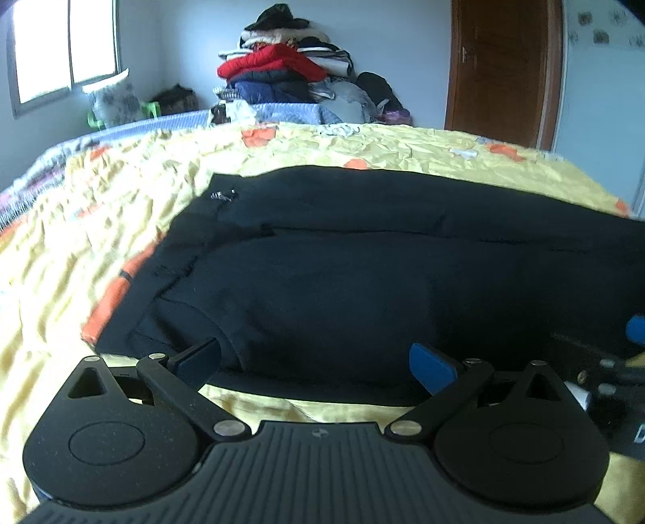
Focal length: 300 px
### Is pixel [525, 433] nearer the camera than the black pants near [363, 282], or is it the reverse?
That would be pixel [525, 433].

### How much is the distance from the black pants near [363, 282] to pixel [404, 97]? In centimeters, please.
Best guess: 243.5 centimeters.

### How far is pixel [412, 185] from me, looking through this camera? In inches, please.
Looks like 12.8 inches.

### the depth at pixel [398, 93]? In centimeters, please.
It's 208.0 centimeters away.

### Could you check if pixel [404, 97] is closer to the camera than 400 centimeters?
Yes

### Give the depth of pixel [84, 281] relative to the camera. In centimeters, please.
It's 24.1 centimeters away.

